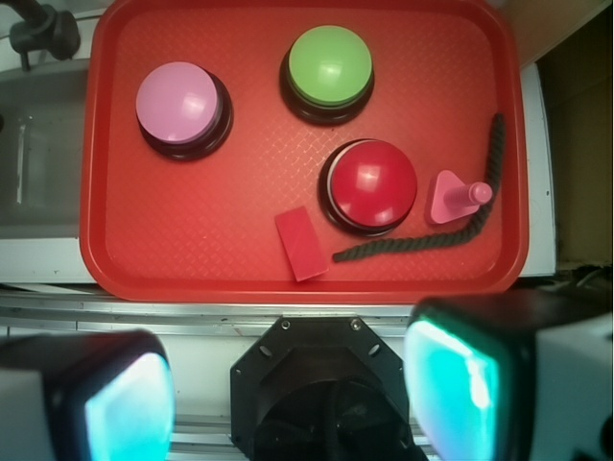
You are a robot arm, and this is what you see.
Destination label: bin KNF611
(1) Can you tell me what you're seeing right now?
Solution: I see a red tray on a countertop holding three domed push buttons, a red block, a pink triangular-based peg and a dark cord, with my gripper at the bottom of the view.
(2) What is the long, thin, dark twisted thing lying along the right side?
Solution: It's a piece of dark rope.
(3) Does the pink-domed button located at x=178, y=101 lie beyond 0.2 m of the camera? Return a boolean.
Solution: True
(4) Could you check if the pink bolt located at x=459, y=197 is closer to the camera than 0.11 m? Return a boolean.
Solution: False
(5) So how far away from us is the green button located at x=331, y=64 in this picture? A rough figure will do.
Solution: 0.26 m
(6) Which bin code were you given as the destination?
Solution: Bin KNF611
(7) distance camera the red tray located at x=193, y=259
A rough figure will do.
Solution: 0.28 m
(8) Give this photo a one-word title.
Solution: Buttons
